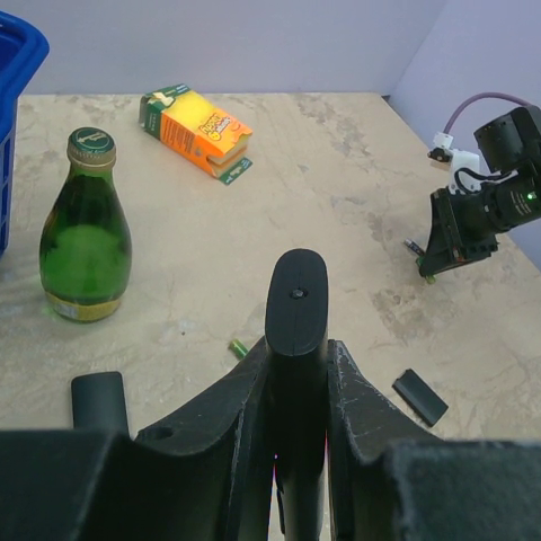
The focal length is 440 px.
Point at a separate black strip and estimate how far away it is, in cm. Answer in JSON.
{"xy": [411, 388], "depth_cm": 49.8}
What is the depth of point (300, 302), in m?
0.105
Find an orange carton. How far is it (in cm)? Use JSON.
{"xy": [196, 129], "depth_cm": 54.1}
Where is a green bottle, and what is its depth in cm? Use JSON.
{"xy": [86, 245], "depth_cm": 32.4}
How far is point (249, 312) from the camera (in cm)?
47.3
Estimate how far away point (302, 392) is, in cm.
10.1
